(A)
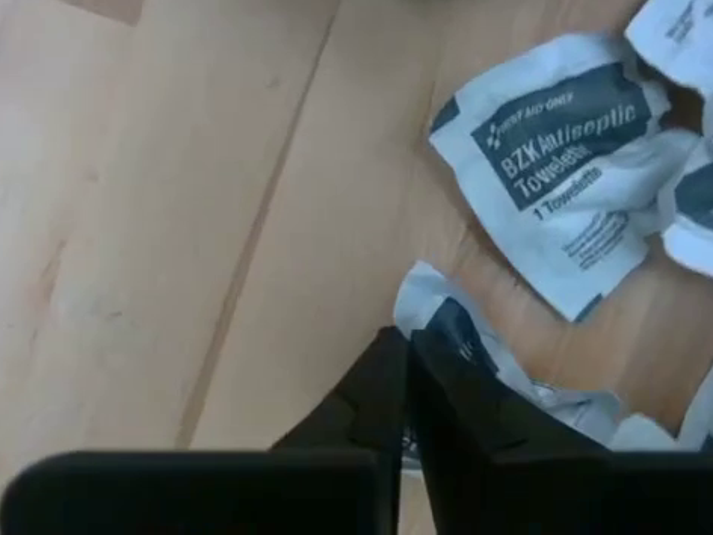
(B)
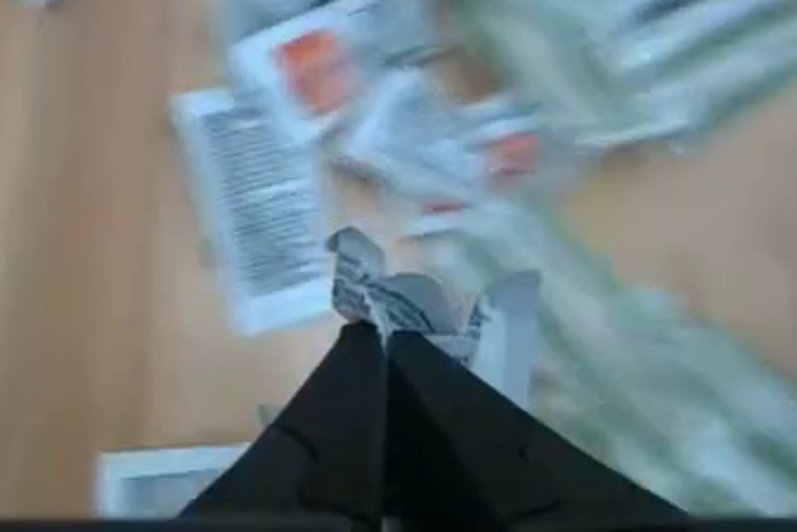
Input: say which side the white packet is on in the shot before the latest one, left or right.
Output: right
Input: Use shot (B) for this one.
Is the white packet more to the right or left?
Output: left
